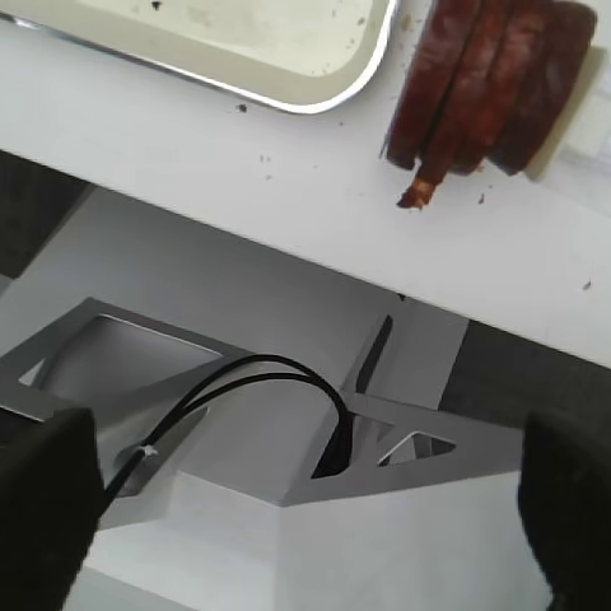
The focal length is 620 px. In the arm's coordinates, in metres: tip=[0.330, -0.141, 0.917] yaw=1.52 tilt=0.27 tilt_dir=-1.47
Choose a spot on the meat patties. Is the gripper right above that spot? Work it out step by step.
Meat patties: at (494, 84)
Where the gripper would land: (406, 222)
Error right in the image ≈ 0.026 m
Error up in the image ≈ 0.060 m
Image right, in the arm's axes = (cos(yaw), sin(yaw)) = (cos(1.52), sin(1.52)) = (0.051, 0.999)
Image up, in the arm's axes = (-sin(yaw), cos(yaw)) = (-0.999, 0.051)
Move = error right × image right + error up × image up = 0.026 × (0.051, 0.999) + 0.060 × (-0.999, 0.051) = (-0.059, 0.029) m
Target = tip + move = (0.330, -0.141) + (-0.059, 0.029) = (0.271, -0.112) m
Length of the move = √((-0.059)² + 0.029²) = 0.066 m
Lined up (within 0.02 m)? 0.066 ≥ 0.02, so no
